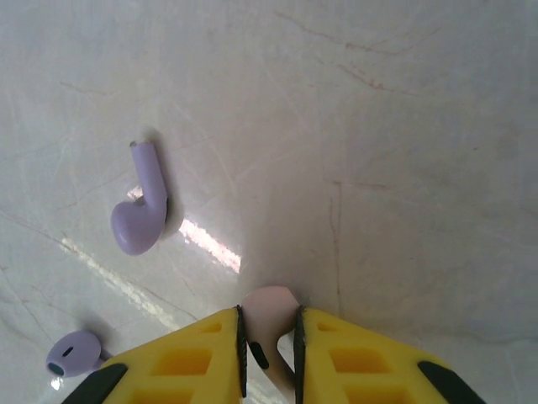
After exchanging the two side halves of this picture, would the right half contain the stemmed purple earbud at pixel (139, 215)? yes
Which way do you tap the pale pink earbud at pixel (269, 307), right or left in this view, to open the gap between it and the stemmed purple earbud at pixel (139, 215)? right
